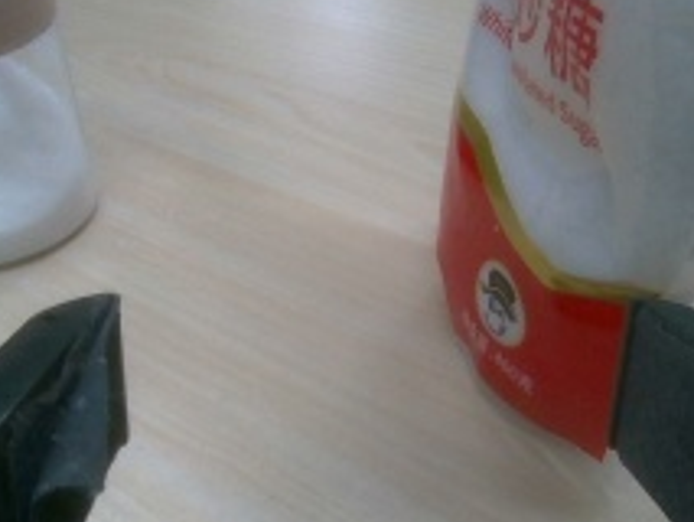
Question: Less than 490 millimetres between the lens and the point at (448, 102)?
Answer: Yes

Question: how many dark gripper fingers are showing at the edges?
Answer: Two

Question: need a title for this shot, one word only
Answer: Sugar

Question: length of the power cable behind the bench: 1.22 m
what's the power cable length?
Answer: 1.22 m

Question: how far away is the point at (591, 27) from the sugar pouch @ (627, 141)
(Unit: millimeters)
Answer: 22 millimetres

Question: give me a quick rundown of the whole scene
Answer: A red and white bag with a gold stripe and red Chinese and English text stands on the right of a pale wood-grain surface. Part of a clear container holding something white is at the upper left. Dark gripper fingers show at the lower left and right edges.

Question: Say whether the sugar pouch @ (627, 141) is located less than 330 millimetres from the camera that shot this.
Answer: Yes

